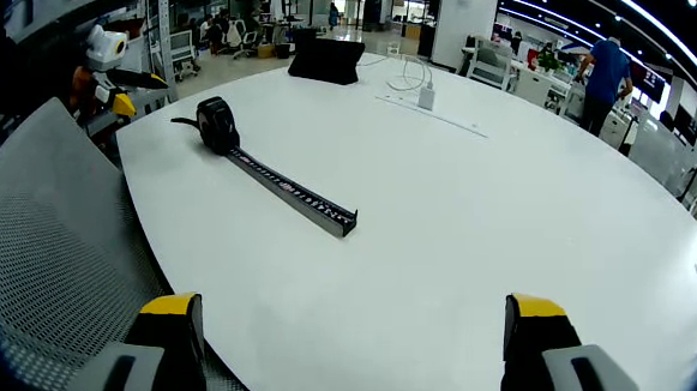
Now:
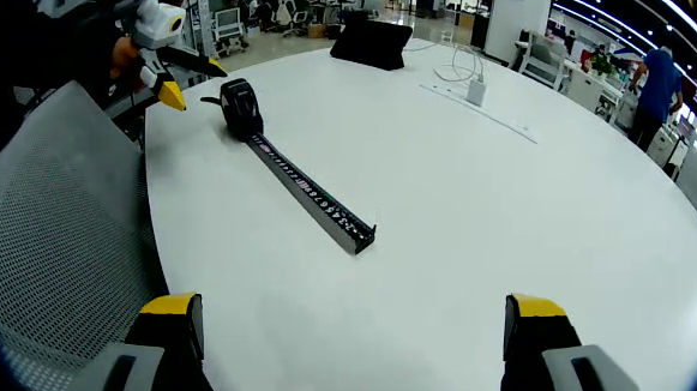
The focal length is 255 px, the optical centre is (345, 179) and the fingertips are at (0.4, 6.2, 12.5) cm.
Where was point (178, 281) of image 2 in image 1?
[181, 282]
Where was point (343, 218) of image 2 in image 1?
[327, 209]
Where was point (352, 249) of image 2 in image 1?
[339, 233]
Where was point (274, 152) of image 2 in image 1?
[253, 162]
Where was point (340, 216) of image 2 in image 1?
[324, 208]
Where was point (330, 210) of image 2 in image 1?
[315, 204]
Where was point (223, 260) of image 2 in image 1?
[223, 258]
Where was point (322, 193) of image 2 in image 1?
[305, 191]
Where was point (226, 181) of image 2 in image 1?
[212, 191]
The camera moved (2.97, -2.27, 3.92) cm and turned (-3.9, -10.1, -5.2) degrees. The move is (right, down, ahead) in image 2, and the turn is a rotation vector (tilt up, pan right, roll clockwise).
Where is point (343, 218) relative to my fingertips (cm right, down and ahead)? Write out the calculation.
In image 1: (327, 209)
Lens distortion: small
Corrected for the turn = (327, 209) rotated by (3.9, 10.1, 5.2) degrees = (370, 192)
Parallax in x = 370 - 343 = 27 px
Pixels from centre = 370 - 345 = 25 px
Depth = (focal length × move right - pixels from centre × move ahead) / parallax = (255 × 2.97 - 25 × 3.92) / 27 = (757.35 - 98) / 27 = 659.35 / 27 = 24.4 cm
Right of the camera = (x - centre x) × depth / focal length = (343 - 345) × 24.4 / 255 = -0.2 cm
Down from the camera = (y - centre y) × depth / focal length = (218 - 179) × 24.4 / 255 = 3.7 cm
From the fingertips = (right, down, depth) - fingertips = (-0.2, 3.7, 24.4) - (0.4, 6.2, 12.5) = (-0.6, -2.5, 11.9) cm
Between the fingers? no
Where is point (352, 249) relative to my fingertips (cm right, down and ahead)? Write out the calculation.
In image 1: (339, 233)
Lens distortion: small
Corrected for the turn = (339, 233) rotated by (3.9, 10.1, 5.2) degrees = (380, 217)
Parallax in y = 217 - 249 = -32 px
Pixels from centre = 217 - 179 = 38 px
Depth = (focal length × move down - pixels from centre × move ahead) / parallax = (255 × (-2.27) - 38 × 3.92) / (-32) = (-578.85 - 148.96) / (-32) = -727.81 / (-32) = 22.7 cm
Right of the camera = (x - centre x) × depth / focal length = (352 - 345) × 22.7 / 255 = 0.6 cm
Down from the camera = (y - centre y) × depth / focal length = (249 - 179) × 22.7 / 255 = 6.2 cm
From the fingertips = (right, down, depth) - fingertips = (0.6, 6.2, 22.7) - (0.4, 6.2, 12.5) = (0.2, 0.0, 10.2) cm
Between the fingers? no
